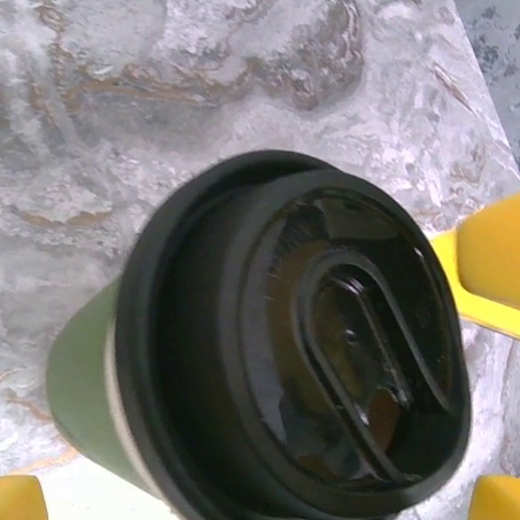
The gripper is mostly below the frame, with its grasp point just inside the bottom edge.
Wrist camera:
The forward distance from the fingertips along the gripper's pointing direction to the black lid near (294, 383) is 16 mm.
